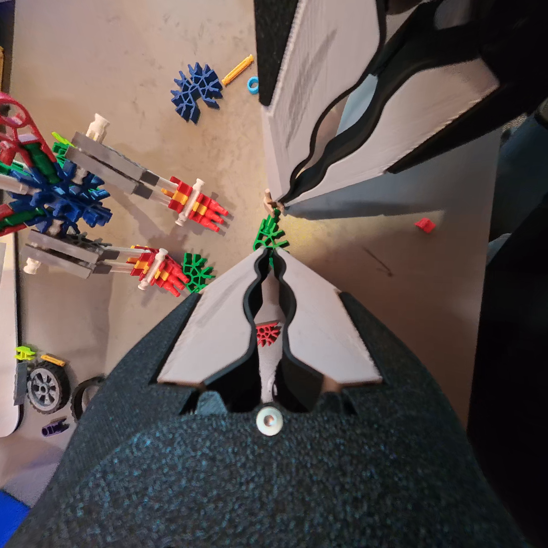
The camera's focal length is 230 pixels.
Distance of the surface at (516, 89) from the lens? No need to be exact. about 7 cm
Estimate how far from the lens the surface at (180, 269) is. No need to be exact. about 17 cm
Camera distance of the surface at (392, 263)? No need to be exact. about 14 cm
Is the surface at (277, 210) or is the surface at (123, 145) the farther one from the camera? the surface at (123, 145)
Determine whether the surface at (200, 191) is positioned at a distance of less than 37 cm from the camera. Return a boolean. true
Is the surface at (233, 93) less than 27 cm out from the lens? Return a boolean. true
